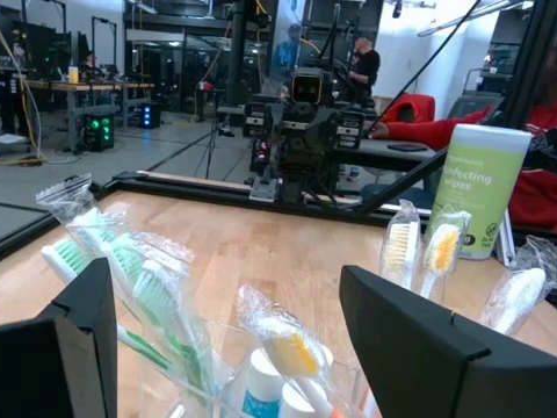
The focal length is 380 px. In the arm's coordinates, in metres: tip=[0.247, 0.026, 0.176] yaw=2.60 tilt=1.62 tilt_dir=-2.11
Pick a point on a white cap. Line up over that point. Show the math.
White cap: at (265, 377)
Going straight down, the gripper lands: below the picture
Error right in the picture ≈ 0.019 m
Error up in the picture ≈ 0.077 m
Picture right, in the arm's axes = (cos(yaw), sin(yaw)) = (cos(2.60), sin(2.60)) = (-0.857, 0.516)
Picture up, in the arm's axes = (-sin(yaw), cos(yaw)) = (-0.516, -0.857)
Move = error right * picture right + error up * picture up = 0.019 * (-0.857, 0.516) + 0.077 * (-0.516, -0.857) = (-0.056, -0.056) m
Target = tip + move = (0.247, 0.026) + (-0.056, -0.056) = (0.191, -0.030) m
Distance to move = sqrt((-0.056)^2 + (-0.056)^2) = 0.079 m
Lined up to begin with (within 0.02 m)? 0.079 >= 0.02, so no
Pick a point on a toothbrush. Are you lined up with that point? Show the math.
Toothbrush: at (446, 238)
Going straight down, the gripper lands: below the picture
Error right in the picture ≈ 0.127 m
Error up in the picture ≈ 0.117 m
Picture right, in the arm's axes = (cos(yaw), sin(yaw)) = (cos(2.60), sin(2.60)) = (-0.857, 0.516)
Picture up, in the arm's axes = (-sin(yaw), cos(yaw)) = (-0.516, -0.857)
Move = error right * picture right + error up * picture up = 0.127 * (-0.857, 0.516) + 0.117 * (-0.516, -0.857) = (-0.169, -0.035) m
Target = tip + move = (0.247, 0.026) + (-0.169, -0.035) = (0.078, -0.009) m
Distance to move = sqrt((-0.169)^2 + (-0.035)^2) = 0.173 m
Lined up (within 0.02 m)? 0.173 >= 0.02, so no
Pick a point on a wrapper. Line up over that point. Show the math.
Wrapper: at (522, 276)
Going straight down, the gripper lands: below the picture
Error right in the picture ≈ 0.163 m
Error up in the picture ≈ 0.094 m
Picture right, in the arm's axes = (cos(yaw), sin(yaw)) = (cos(2.60), sin(2.60)) = (-0.857, 0.516)
Picture up, in the arm's axes = (-sin(yaw), cos(yaw)) = (-0.516, -0.857)
Move = error right * picture right + error up * picture up = 0.163 * (-0.857, 0.516) + 0.094 * (-0.516, -0.857) = (-0.188, 0.004) m
Target = tip + move = (0.247, 0.026) + (-0.188, 0.004) = (0.059, 0.030) m
Distance to move = sqrt((-0.188)^2 + 0.004^2) = 0.188 m
Lined up to begin with (within 0.02 m)? 0.188 >= 0.02, so no
